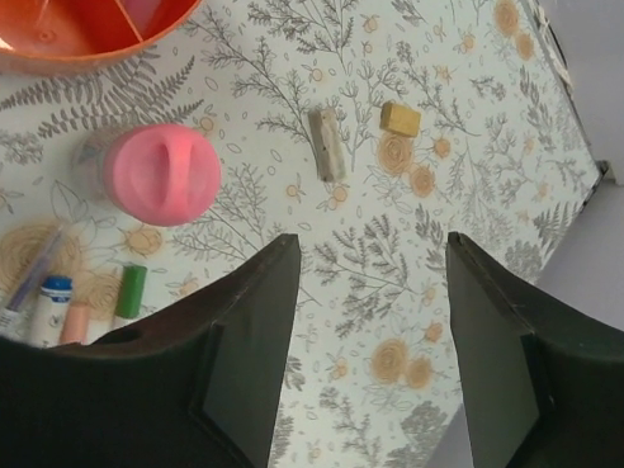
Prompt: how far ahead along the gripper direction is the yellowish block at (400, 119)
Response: ~22.3 cm.

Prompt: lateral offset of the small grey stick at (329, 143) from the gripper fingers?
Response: Left: 3.5 cm.

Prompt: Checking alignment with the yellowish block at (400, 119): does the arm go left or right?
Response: Right.

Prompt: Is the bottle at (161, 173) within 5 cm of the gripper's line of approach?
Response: No.

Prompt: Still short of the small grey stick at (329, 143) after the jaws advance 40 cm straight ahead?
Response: No.

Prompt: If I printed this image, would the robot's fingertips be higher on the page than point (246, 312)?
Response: Yes.

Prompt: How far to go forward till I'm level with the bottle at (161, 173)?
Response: ~4.3 cm.

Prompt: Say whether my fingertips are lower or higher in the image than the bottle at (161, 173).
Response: Lower.

